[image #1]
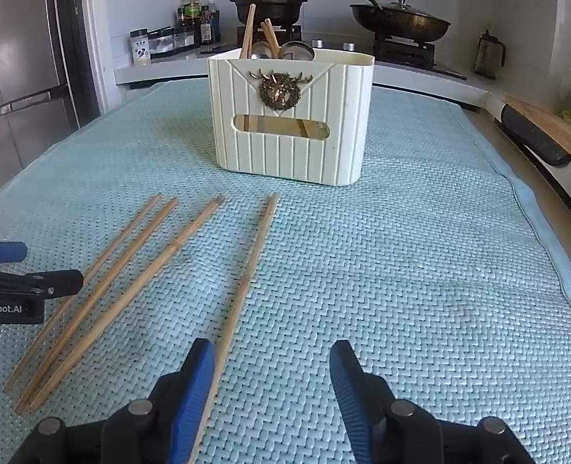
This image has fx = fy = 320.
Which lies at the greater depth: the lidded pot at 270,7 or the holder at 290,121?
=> the lidded pot
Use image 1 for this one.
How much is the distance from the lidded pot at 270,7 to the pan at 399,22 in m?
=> 0.386 m
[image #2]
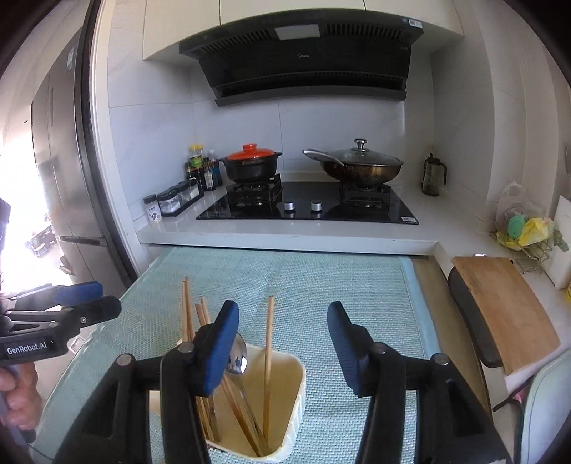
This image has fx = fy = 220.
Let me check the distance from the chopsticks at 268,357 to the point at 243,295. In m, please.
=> 0.273 m
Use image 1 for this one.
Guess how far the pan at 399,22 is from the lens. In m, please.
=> 0.720 m
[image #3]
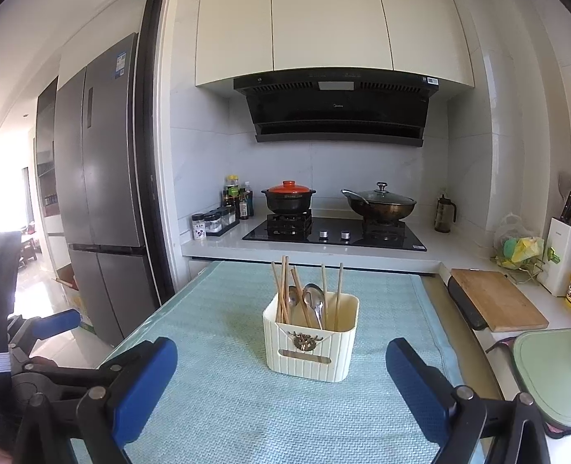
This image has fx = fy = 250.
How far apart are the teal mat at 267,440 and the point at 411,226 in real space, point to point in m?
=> 1.223 m
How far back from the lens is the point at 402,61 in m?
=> 0.786 m
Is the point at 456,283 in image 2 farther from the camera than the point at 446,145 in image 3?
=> nope
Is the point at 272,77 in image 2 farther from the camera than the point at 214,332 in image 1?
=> yep
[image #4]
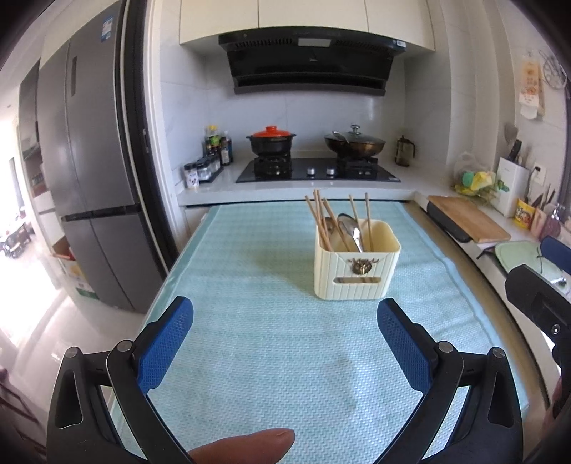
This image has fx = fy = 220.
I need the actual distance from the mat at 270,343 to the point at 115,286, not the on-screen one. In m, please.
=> 1.320 m
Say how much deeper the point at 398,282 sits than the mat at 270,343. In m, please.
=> 0.105 m
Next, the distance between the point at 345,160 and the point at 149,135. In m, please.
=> 0.885 m
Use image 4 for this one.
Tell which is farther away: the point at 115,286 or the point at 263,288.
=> the point at 115,286
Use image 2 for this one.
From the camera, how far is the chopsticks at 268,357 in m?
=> 0.221 m
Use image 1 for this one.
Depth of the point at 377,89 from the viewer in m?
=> 0.666 m
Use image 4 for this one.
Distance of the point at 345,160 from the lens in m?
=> 1.023 m
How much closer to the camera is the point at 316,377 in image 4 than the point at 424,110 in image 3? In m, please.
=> 0.681 m
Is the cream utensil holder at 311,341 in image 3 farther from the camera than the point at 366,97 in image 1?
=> yep
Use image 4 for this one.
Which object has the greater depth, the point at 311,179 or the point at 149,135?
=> the point at 311,179
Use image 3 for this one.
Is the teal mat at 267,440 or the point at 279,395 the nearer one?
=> the teal mat at 267,440
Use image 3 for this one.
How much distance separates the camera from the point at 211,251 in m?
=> 0.983 m
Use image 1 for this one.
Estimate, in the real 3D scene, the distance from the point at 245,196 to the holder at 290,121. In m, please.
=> 0.083 m
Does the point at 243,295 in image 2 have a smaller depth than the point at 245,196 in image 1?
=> nope
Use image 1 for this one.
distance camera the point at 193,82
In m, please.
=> 0.721 m
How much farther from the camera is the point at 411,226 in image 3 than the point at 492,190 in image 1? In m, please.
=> 0.889 m
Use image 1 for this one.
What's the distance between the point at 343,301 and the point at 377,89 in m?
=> 0.620 m
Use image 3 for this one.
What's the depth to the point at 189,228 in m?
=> 1.064 m
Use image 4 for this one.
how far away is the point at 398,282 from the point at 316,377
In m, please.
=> 0.299 m
